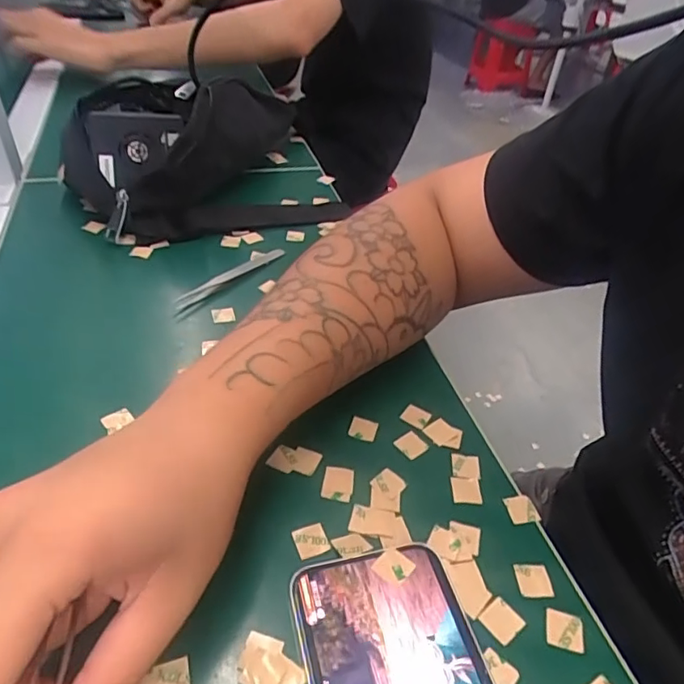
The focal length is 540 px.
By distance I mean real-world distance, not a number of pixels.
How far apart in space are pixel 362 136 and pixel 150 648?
110.6cm

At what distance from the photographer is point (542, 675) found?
0.221m

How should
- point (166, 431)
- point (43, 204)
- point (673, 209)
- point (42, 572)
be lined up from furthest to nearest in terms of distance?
point (43, 204), point (673, 209), point (166, 431), point (42, 572)

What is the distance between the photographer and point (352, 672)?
0.210 m

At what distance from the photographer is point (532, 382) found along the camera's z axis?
1.434m

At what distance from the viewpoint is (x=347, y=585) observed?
236 millimetres

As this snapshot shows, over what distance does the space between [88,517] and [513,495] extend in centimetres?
21.2

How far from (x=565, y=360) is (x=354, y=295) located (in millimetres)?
1431

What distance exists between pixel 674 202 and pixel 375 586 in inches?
8.72

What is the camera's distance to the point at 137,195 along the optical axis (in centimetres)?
45.5

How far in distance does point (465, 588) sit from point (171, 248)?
347mm

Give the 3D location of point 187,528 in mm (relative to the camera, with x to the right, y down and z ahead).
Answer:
(-54, 65, 188)

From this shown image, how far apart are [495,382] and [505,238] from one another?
1174 millimetres

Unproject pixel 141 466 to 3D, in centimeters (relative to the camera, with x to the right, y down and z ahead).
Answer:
(-7.2, 4.5, 19.4)

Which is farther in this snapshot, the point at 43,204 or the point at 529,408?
the point at 529,408

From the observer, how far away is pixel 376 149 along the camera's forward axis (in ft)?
3.960

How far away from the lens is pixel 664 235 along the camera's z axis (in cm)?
25.6

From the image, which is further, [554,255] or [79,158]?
[79,158]

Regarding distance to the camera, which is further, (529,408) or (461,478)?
(529,408)

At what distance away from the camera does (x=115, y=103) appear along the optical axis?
51.9 cm

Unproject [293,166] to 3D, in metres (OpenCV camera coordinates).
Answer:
(-0.055, -0.199, 0.610)

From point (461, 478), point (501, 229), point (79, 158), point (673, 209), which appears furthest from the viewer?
point (79, 158)

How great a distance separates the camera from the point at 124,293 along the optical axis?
0.413 metres
